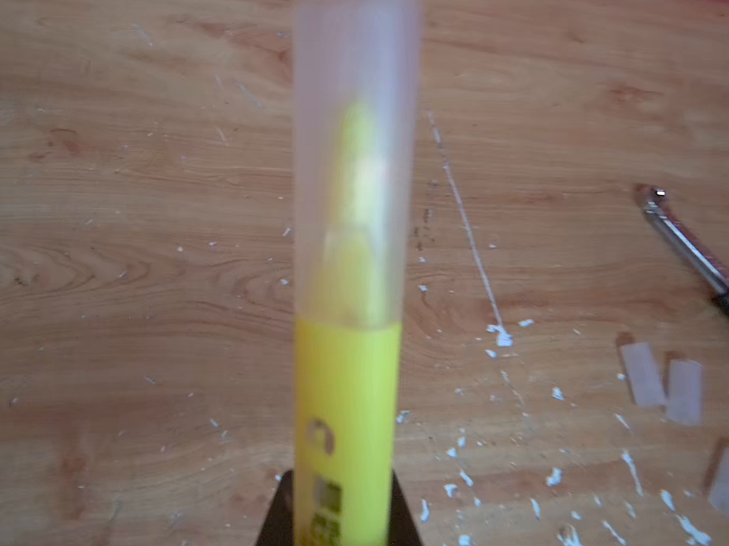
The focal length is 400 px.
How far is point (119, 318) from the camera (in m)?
0.217
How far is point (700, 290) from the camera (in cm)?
29.9
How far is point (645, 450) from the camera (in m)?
0.245
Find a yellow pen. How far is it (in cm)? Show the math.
Location: (345, 381)
Endpoints: (295, 308), (401, 314)
Span in pixels = sqrt((401 - 295)^2 + (314 - 308)^2) = 106 px
Actual span ≈ 1.5 cm
Distance = focal length * actual span / span in pixels = 400 * 1.5 / 106 = 5.7 cm
